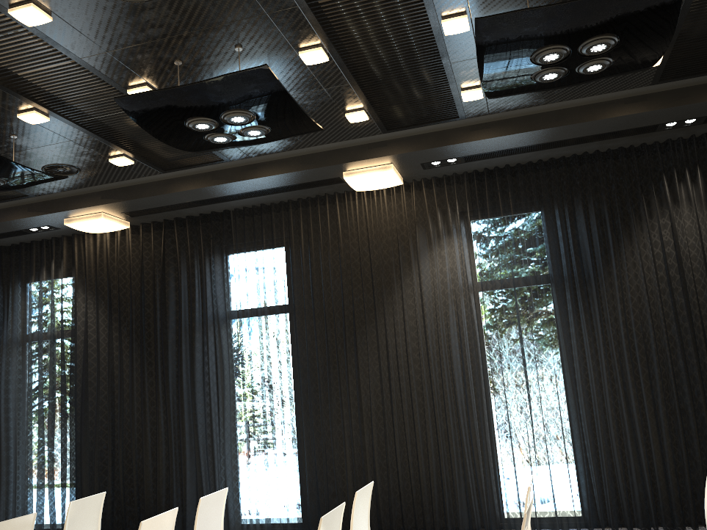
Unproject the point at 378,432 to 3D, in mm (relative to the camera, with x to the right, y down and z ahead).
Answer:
(246, 1647, 6421)

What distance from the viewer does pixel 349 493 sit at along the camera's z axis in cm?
634

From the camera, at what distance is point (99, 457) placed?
715 cm

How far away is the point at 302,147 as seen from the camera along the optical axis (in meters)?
6.06

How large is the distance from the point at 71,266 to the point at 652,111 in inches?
253

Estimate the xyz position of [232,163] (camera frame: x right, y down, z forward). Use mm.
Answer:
(-1180, -991, 6335)

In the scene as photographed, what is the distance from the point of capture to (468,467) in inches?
242

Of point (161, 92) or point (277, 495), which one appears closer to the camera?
point (161, 92)

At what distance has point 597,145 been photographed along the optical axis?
20.5 feet

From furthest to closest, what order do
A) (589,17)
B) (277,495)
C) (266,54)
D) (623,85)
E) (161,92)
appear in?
1. (277,495)
2. (623,85)
3. (266,54)
4. (161,92)
5. (589,17)

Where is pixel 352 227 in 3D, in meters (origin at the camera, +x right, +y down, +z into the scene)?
(-0.02, -0.40, 6.85)

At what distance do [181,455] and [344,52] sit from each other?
15.1 feet

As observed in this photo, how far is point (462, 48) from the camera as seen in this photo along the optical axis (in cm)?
447

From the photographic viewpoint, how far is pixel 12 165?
483 cm

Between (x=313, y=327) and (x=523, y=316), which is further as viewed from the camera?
(x=313, y=327)

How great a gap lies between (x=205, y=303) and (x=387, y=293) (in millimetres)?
2001

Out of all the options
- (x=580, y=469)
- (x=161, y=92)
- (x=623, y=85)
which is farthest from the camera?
(x=580, y=469)

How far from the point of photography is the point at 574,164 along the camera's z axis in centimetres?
629

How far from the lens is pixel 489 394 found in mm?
6122

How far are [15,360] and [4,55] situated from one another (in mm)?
4759

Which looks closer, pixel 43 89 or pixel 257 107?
pixel 257 107

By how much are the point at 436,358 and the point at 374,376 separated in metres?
0.65

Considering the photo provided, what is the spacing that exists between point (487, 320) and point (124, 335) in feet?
13.3
